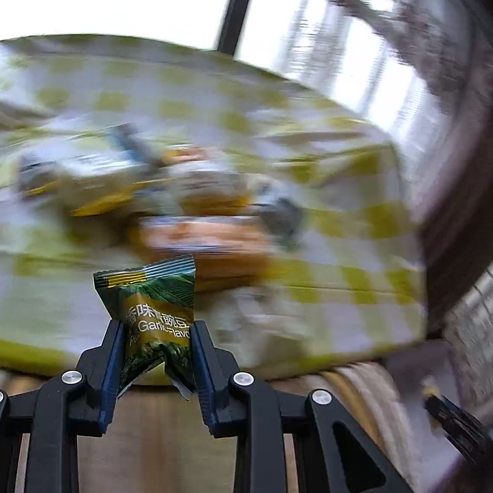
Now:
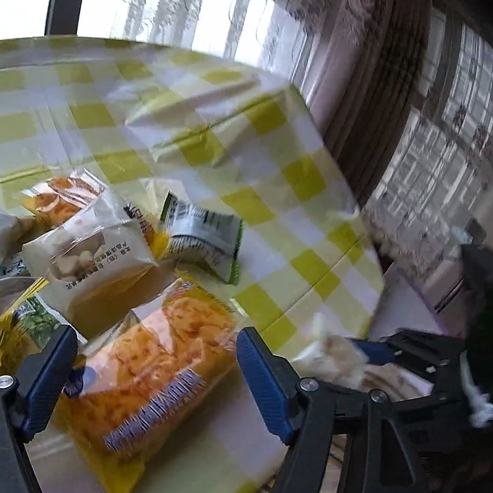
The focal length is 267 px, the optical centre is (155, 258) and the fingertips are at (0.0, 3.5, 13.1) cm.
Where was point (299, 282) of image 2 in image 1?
[340, 280]
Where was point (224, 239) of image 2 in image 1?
[292, 219]
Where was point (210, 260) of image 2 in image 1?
[277, 227]
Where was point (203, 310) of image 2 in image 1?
[253, 235]
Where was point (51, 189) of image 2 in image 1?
[192, 148]
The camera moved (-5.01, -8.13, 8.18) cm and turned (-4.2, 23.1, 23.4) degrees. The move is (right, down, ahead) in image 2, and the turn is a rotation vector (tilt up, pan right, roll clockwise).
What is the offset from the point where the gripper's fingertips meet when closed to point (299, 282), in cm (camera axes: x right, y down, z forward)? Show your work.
Same point in image 1: (340, 280)
Lens distortion: too large to triangulate
Depth ≈ 22.9 cm
Right of the camera ≈ 13.8 cm
Down from the camera ≈ 2.2 cm
From the fingertips = (right, down, depth) - fingertips = (13.8, 2.2, 22.9) - (0.0, 3.5, 13.1) = (13.8, -1.3, 9.8) cm
Between the fingers? no
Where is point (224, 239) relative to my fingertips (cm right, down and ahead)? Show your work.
Same point in image 1: (292, 219)
Lens distortion: too large to triangulate
Depth ≈ 21.0 cm
Right of the camera = (x - centre x) * depth / focal length = (224 - 155) * 21.0 / 267 = 5.4 cm
Down from the camera = (y - centre y) * depth / focal length = (239 - 258) * 21.0 / 267 = -1.5 cm
From the fingertips = (right, down, depth) - fingertips = (5.4, -1.5, 21.0) - (0.0, 3.5, 13.1) = (5.4, -5.0, 7.9) cm
Between the fingers? no
